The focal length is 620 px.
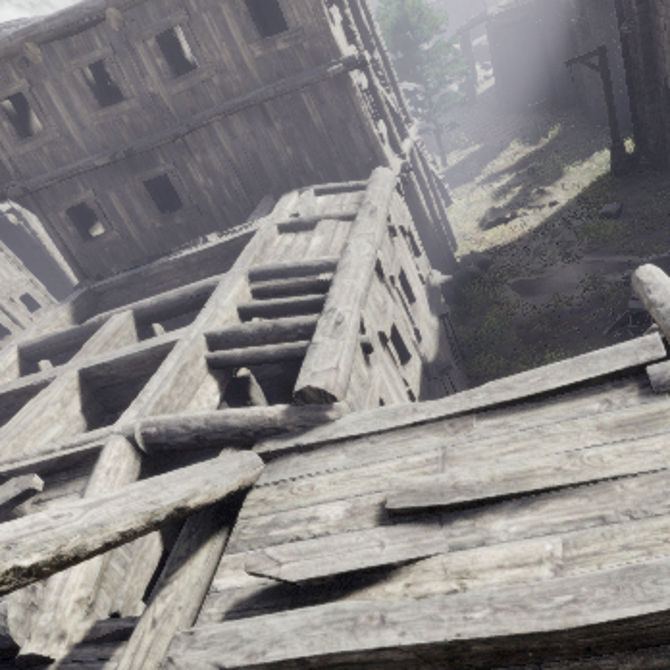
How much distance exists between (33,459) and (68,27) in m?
12.4

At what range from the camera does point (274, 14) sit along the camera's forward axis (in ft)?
56.1

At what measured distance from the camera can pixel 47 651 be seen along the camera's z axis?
5.29 m

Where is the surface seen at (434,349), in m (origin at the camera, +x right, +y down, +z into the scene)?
(2.07, 0.33, 12.38)

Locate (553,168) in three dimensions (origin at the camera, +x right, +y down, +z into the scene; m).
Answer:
(9.86, -7.35, 27.07)

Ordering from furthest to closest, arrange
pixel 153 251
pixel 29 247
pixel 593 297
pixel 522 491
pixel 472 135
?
pixel 472 135 → pixel 29 247 → pixel 153 251 → pixel 593 297 → pixel 522 491

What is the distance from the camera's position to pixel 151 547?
6751 millimetres

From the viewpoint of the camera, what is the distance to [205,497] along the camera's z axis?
5598 mm

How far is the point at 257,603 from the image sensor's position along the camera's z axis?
16.4 ft

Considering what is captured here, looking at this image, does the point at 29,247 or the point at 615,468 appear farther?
the point at 29,247

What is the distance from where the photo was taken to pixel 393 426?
6.16 metres

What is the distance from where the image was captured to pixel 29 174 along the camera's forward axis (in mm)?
18119

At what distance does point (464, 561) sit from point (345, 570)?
3.06 feet

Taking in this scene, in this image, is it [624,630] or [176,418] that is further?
[176,418]

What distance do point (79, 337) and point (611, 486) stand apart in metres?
10.1

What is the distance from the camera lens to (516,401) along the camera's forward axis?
565 cm

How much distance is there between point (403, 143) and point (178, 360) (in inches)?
530

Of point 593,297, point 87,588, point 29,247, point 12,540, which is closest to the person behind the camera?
point 12,540

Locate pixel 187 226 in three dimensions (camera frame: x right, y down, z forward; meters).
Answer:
(-3.78, -2.82, 17.92)

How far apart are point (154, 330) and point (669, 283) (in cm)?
876

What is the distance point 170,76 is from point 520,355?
36.0 ft

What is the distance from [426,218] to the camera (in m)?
18.7

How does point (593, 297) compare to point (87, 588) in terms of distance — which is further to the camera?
point (593, 297)
